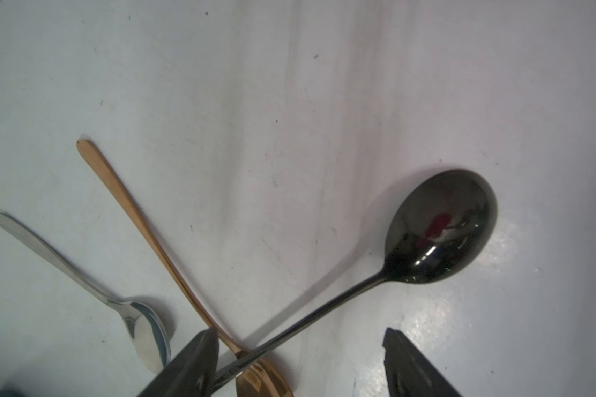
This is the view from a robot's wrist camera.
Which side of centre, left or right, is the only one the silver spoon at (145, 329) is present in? left
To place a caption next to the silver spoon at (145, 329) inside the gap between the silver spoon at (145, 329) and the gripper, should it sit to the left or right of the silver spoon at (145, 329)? right
